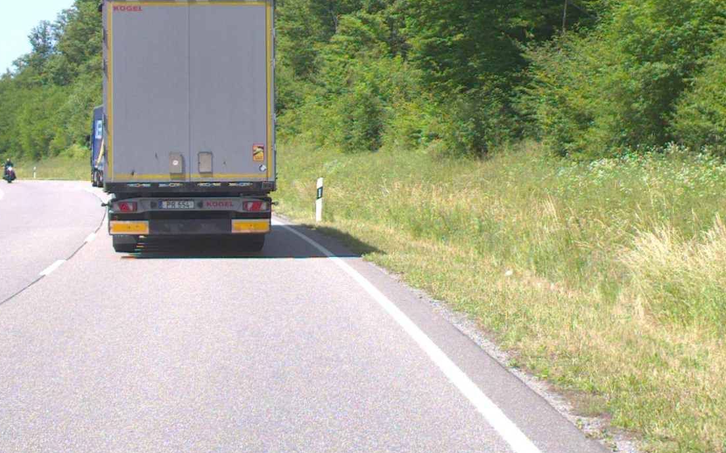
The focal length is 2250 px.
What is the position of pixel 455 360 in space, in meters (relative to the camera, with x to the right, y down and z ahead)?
(0.68, 0.98, 16.54)

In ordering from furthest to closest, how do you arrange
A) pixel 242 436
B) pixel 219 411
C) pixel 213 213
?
1. pixel 213 213
2. pixel 219 411
3. pixel 242 436

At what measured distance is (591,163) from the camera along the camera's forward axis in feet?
154

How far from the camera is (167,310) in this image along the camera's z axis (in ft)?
71.9

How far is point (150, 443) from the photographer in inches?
465

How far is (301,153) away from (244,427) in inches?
791

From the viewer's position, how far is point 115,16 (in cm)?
3204

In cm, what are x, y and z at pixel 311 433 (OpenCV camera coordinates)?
(-28, 111, 1220)

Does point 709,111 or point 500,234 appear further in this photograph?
point 709,111

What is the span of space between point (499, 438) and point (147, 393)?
119 inches

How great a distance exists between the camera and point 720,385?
14654 mm

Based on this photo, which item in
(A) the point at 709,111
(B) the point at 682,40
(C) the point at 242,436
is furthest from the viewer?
(B) the point at 682,40

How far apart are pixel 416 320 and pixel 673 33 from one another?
28.7 m

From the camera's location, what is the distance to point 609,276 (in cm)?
2576

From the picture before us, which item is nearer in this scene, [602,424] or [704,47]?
[602,424]

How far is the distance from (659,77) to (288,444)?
3637 cm

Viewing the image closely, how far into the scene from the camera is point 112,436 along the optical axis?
12.1 m

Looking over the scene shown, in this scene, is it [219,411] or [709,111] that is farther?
[709,111]

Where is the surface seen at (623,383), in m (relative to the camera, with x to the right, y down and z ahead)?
(1.70, 1.02, 14.69)

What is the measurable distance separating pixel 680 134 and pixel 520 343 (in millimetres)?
30577

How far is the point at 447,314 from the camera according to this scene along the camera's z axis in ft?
69.8

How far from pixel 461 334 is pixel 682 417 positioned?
20.2 feet

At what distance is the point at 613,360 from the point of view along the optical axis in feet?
54.3
